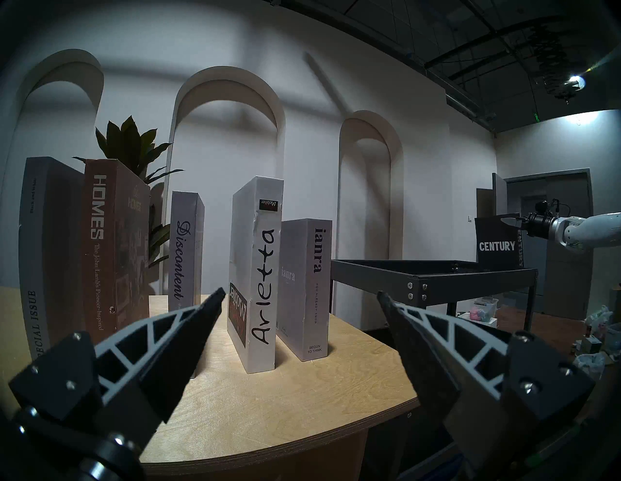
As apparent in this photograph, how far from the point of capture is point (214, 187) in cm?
172.7

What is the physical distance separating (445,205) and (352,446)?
9.473ft

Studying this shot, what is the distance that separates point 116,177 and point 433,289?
1.752ft

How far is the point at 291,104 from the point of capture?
5.861 ft

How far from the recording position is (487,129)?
3.551 m

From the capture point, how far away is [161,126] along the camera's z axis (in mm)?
1391

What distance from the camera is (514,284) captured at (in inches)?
23.59

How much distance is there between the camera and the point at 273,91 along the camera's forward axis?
172.5 cm

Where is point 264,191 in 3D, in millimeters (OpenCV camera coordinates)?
(-54, -63, 314)

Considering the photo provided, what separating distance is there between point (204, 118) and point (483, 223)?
6.136ft

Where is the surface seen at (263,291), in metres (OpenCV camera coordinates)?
(-0.056, 0.071, 0.317)

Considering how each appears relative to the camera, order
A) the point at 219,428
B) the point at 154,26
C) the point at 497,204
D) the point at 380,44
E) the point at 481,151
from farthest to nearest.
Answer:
the point at 481,151, the point at 497,204, the point at 380,44, the point at 154,26, the point at 219,428

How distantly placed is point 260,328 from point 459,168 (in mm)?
3767

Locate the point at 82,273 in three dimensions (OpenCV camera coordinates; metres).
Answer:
(-0.252, 0.040, 0.229)

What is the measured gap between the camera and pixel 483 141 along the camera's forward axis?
347.1 cm

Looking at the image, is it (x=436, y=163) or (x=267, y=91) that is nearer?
(x=267, y=91)

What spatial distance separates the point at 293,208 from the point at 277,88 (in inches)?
37.29

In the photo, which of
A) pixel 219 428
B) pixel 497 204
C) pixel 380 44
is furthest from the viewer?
pixel 497 204

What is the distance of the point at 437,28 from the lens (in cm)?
336.0

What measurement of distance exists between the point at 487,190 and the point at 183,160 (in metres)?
4.137

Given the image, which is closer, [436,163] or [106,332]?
[106,332]

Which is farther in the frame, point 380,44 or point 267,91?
point 380,44

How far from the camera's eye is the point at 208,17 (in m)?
1.482
